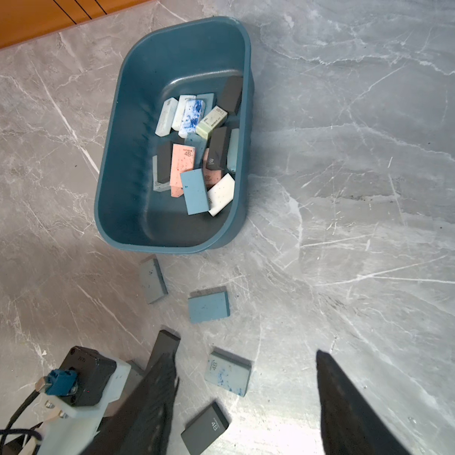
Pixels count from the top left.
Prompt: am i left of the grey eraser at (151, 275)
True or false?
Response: false

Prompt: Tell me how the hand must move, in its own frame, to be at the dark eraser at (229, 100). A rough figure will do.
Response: You'd move 1 in to the left, 3 in up and 11 in forward.

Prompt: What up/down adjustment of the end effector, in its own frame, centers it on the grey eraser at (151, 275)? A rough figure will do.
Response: The up/down move of the end effector in its own frame that lines it up with the grey eraser at (151, 275) is 4 in down.

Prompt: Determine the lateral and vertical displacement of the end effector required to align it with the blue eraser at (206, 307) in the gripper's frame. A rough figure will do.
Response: The sideways and vertical offset from the gripper's axis to the blue eraser at (206, 307) is 2 in to the left and 4 in down.

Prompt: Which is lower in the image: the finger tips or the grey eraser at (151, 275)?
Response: The finger tips are lower in the image.

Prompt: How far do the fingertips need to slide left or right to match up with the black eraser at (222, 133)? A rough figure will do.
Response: About 1 in to the left, I think.

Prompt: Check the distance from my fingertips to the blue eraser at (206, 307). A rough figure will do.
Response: approx 7 in

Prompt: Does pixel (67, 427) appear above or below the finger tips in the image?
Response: In the image, pixel (67, 427) is below the finger tips.

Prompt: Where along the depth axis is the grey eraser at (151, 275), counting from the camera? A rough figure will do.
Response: Its depth is about 12 in.

